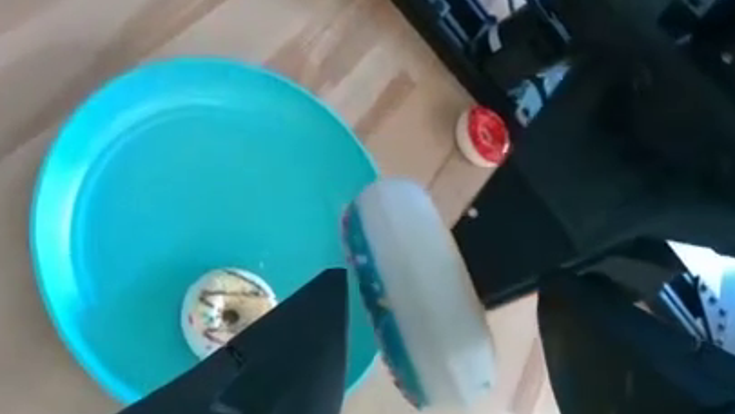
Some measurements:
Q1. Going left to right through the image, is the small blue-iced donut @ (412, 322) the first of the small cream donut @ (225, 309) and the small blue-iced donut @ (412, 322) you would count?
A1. no

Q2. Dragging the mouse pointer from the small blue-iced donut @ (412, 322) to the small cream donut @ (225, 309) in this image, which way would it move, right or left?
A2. left

